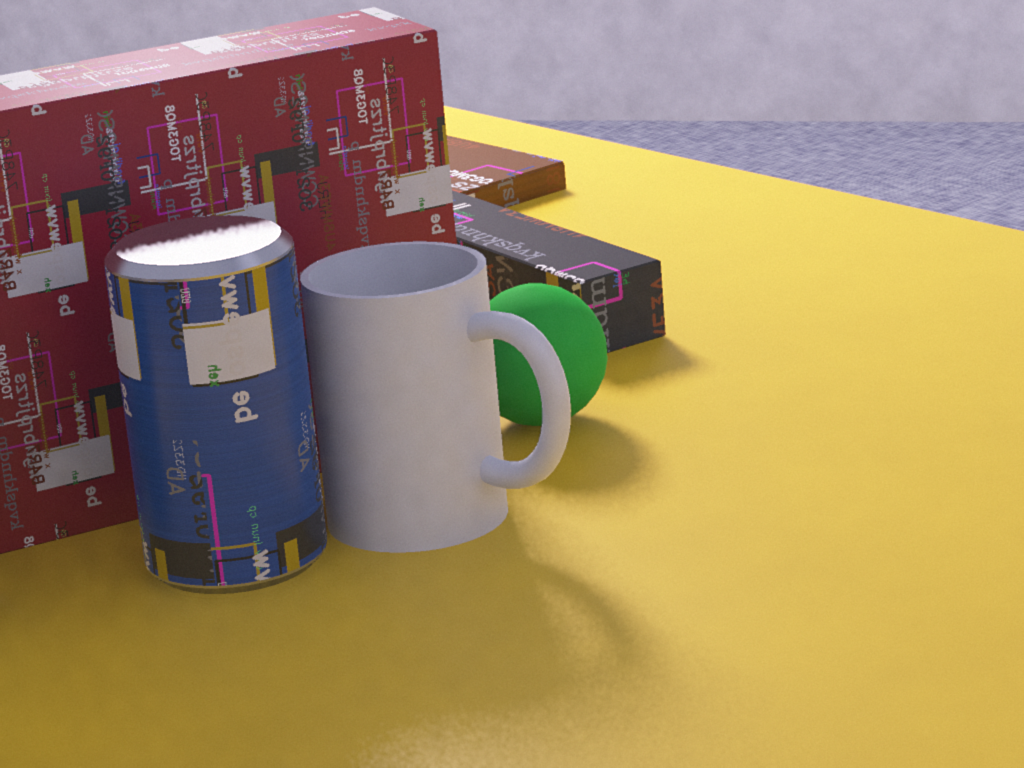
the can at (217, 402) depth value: 0.97m.
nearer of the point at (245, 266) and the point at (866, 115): The point at (245, 266).
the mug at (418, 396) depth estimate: 1.00m.
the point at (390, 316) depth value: 0.99m.
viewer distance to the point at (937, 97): 4.55m.
